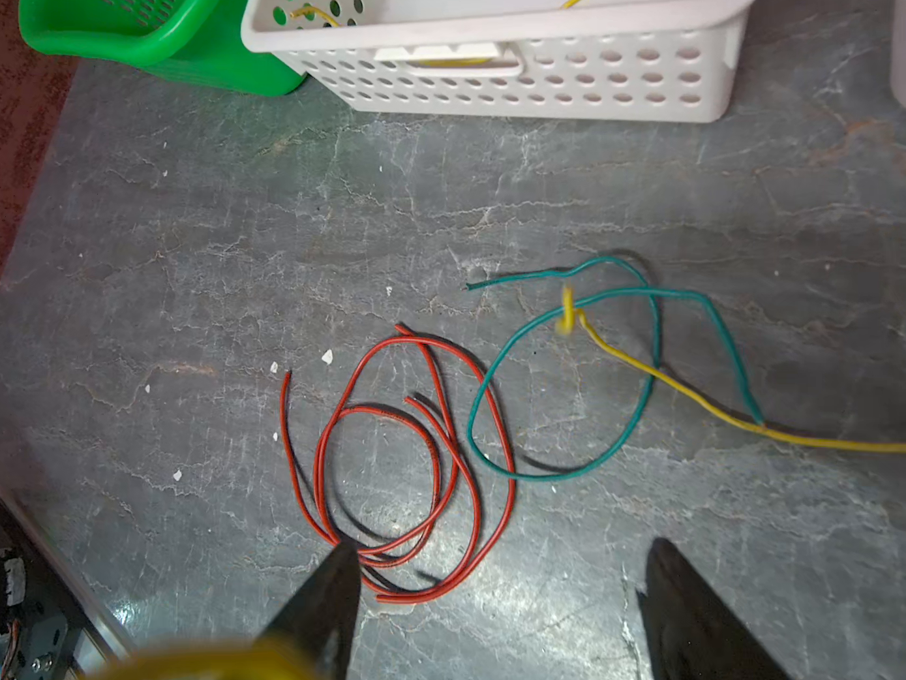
Forward distance along the gripper's pointing direction, fingertips to the yellow length at (895,448)? Use cm. No need to be exact.
7
The yellow length at (895,448) is on the left or the right of the end effector?
right
